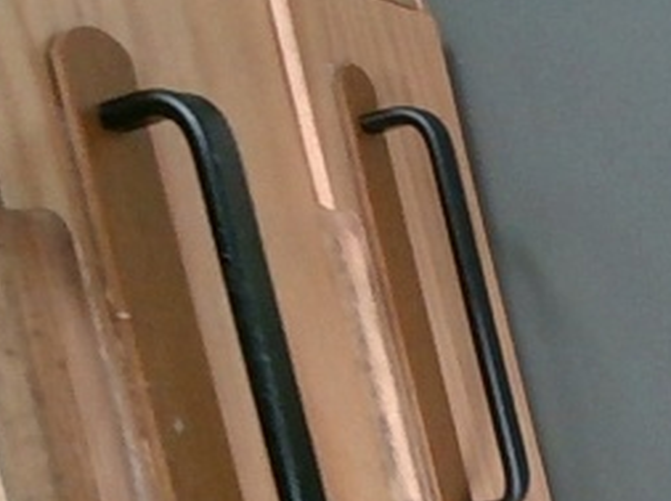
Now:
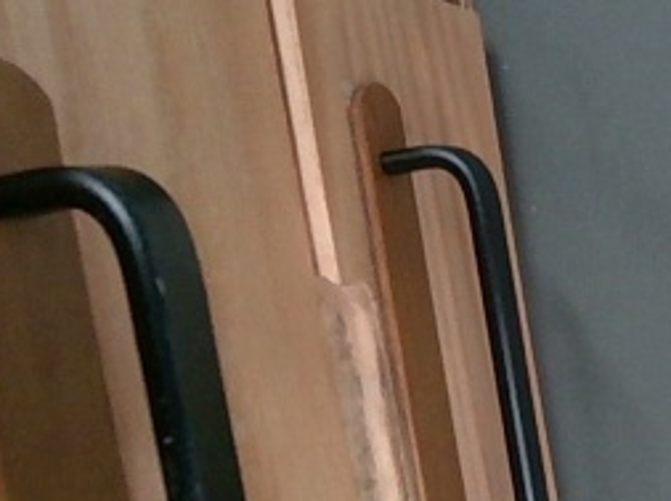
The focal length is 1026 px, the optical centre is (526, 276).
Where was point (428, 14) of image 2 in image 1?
[392, 17]
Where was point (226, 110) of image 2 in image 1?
[243, 78]
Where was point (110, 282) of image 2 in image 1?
[177, 178]
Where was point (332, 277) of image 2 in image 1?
[329, 205]
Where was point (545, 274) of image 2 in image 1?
[505, 227]
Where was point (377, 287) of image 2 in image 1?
[364, 216]
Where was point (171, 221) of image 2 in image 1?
[220, 123]
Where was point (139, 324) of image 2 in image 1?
[204, 185]
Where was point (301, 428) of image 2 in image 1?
[311, 311]
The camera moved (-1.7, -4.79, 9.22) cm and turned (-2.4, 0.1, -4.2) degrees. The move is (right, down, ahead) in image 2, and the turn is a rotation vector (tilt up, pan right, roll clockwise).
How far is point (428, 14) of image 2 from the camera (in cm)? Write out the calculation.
Match in image 1: (392, 17)
Lens distortion: small
With the camera's turn undone = (392, 17) rotated by (2.4, -0.1, 4.2) degrees = (410, -39)
Shift in y = -39 − 14 = -53 px
Pixels from centre = -39 − 276 = -315 px
Depth = (focal length × move down − pixels from centre × move ahead) ÷ shift = (1026 × (-4.79) − (-315) × 9.22) ÷ (-53) = (-4914.54 − (-2904.3)) ÷ (-53) = -2010.24 ÷ (-53) = 37.9 cm
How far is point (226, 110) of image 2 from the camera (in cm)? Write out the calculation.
Match in image 1: (243, 78)
Lens distortion: small
With the camera's turn undone = (243, 78) rotated by (2.4, -0.1, 4.2) degrees = (255, 12)
Shift in y = 12 − 110 = -98 px
Pixels from centre = 12 − 276 = -264 px
Depth = (focal length × move down − pixels from centre × move ahead) ÷ shift = (1026 × (-4.79) − (-264) × 9.22) ÷ (-98) = (-4914.54 − (-2434.08)) ÷ (-98) = -2480.46 ÷ (-98) = 25.3 cm
